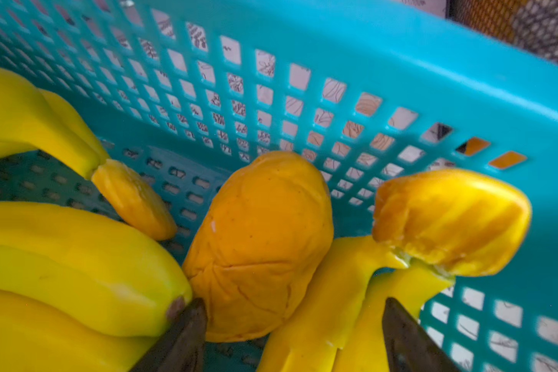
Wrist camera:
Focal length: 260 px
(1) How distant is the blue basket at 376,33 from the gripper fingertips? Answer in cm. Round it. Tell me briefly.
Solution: I'd put it at 9 cm.
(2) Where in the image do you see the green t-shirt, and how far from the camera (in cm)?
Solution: I'd need a view that shows the green t-shirt, and this one doesn't.
